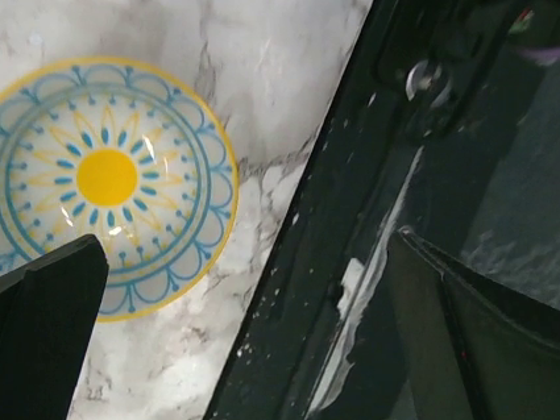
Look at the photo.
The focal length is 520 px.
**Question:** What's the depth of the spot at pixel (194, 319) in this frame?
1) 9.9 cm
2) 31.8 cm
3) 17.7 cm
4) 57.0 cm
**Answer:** 2

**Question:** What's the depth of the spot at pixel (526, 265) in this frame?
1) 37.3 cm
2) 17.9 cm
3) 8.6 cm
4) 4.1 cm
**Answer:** 1

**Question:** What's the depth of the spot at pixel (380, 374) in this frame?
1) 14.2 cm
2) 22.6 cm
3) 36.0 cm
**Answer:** 3

